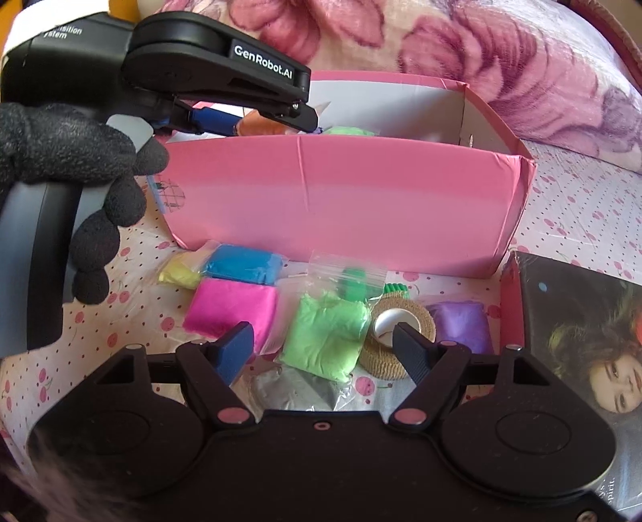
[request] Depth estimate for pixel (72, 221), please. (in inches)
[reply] 3.2 inches.
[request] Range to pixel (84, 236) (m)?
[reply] 0.086 metres.
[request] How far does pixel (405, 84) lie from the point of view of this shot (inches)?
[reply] 11.2 inches.
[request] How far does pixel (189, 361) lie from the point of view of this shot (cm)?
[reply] 7.8 centimetres.
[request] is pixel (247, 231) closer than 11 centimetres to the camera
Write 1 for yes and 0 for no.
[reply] 0
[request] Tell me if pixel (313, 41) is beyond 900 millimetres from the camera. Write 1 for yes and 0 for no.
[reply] 0
